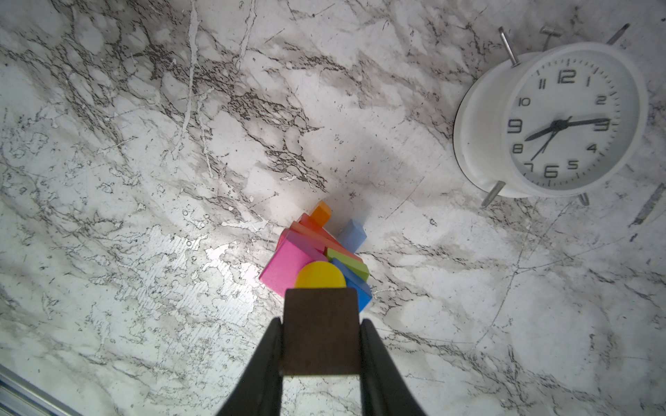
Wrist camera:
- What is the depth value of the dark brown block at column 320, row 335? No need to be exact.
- Measured from the camera, the dark brown block at column 320, row 335 is 9 cm away.
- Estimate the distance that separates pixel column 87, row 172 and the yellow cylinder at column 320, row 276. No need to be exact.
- distance from pixel column 87, row 172 to the yellow cylinder at column 320, row 276 is roughly 27 cm
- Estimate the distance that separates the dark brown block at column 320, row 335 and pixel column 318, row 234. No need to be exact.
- The vector from the dark brown block at column 320, row 335 to pixel column 318, row 234 has a length of 9 cm.
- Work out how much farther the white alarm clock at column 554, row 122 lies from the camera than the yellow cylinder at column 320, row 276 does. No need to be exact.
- The white alarm clock at column 554, row 122 sits deeper in the scene than the yellow cylinder at column 320, row 276, by 5 cm.
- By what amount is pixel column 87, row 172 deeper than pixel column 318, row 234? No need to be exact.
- The camera's distance to pixel column 87, row 172 is greater than its distance to pixel column 318, row 234 by 6 cm.
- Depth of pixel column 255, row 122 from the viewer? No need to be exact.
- Pixel column 255, row 122 is at a depth of 22 cm.
